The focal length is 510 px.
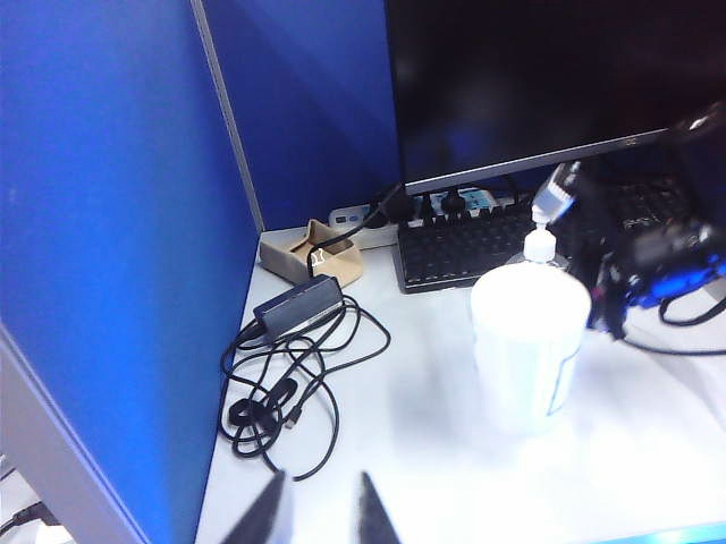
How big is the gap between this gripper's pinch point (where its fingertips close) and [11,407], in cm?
25.0

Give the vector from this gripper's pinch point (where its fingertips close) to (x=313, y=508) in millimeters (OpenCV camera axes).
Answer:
(-44, 173, 369)

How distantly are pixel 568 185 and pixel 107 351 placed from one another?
35.2cm

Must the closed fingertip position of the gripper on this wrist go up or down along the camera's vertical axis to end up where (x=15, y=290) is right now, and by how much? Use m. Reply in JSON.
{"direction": "up", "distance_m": 0.029}

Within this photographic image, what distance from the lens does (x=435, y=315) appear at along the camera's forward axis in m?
0.663

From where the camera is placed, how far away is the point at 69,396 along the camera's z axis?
0.956 feet

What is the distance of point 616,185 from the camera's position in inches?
30.87

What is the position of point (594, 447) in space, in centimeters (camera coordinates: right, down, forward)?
(20.5, 16.1, 47.9)

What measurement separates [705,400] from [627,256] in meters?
0.223

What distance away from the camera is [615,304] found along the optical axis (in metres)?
0.383

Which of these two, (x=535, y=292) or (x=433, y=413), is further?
(x=433, y=413)

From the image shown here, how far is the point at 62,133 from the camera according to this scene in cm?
32.2

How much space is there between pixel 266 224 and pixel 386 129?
0.265m

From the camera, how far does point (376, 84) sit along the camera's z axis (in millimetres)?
792

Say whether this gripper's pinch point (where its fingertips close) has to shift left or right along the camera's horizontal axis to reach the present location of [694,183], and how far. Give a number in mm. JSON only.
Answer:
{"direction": "right", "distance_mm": 225}

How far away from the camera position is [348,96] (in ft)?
2.613

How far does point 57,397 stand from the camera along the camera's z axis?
28.0 centimetres

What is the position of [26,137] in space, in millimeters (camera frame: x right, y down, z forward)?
(-189, -74, 282)

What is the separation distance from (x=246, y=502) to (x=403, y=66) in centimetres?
47.8

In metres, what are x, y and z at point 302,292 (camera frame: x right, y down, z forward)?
(-0.089, 0.025, 0.651)

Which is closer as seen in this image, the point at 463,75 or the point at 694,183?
the point at 694,183

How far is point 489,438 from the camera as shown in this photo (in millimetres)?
500

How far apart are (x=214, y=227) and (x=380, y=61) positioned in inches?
14.15

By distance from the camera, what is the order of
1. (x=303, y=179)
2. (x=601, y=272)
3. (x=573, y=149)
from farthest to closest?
(x=303, y=179) > (x=573, y=149) > (x=601, y=272)

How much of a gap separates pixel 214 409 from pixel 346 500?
0.583 feet

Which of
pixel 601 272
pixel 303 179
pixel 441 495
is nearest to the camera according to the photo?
pixel 601 272

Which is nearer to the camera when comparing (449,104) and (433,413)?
(433,413)
